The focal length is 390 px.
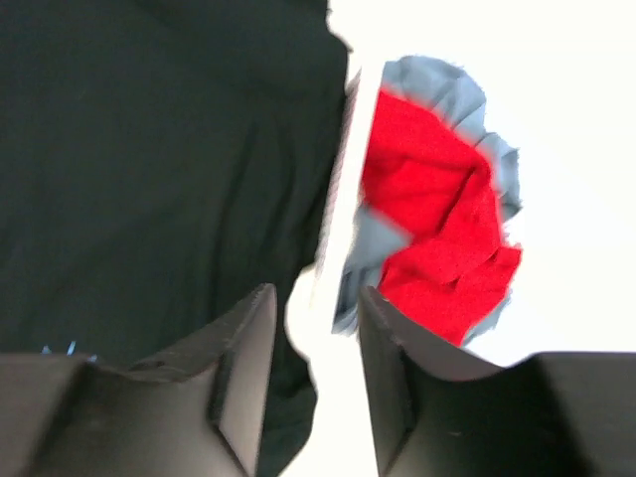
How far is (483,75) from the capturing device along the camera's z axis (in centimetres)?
42.1

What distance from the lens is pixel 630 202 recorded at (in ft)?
1.275

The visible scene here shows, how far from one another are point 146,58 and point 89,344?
241mm

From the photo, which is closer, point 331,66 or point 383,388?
point 383,388

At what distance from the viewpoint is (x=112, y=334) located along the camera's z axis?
318 millimetres

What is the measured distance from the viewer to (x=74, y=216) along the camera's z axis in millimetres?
305

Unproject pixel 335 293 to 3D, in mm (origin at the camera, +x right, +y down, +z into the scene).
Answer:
(16, 43, 299)

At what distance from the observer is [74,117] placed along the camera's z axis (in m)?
0.305

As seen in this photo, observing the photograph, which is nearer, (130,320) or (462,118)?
(130,320)

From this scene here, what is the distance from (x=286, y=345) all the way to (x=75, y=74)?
11.66 inches

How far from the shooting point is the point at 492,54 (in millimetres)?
395

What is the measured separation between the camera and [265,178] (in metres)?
0.367

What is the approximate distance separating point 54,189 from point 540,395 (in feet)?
1.146

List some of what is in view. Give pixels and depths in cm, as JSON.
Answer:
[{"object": "black t-shirt", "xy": [159, 169], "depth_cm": 33.1}]

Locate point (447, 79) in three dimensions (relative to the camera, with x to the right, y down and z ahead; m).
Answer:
(0.135, -0.160, 0.394)

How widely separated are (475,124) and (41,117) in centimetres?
38.5

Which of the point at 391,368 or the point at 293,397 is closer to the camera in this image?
the point at 391,368

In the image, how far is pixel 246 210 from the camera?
0.362m
